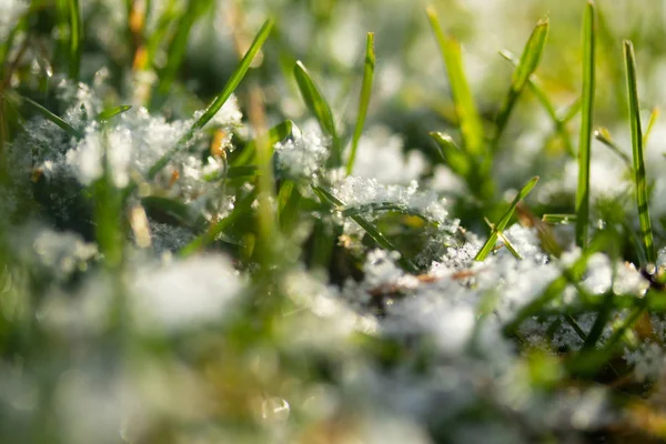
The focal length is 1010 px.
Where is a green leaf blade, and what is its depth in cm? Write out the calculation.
Position in the image: (460, 89)
Edges: (432, 8), (480, 155)
Apparent size = sqrt((480 - 432)^2 + (155 - 8)^2) = 155 px
Real size: about 3.1 cm
Distance from the camera = focal length * real size / apparent size = 1010 * 3.1 / 155 = 20.2 cm
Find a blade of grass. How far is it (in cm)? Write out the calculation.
Position in the image: (639, 153)
Edges: (626, 40), (651, 262)
Apparent size = sqrt((651 - 626)^2 + (262 - 40)^2) = 223 px
Real size: about 3.7 cm
Distance from the camera = focal length * real size / apparent size = 1010 * 3.7 / 223 = 16.8 cm
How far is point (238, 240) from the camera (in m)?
0.159
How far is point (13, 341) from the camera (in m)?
0.127
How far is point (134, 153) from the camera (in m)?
0.160
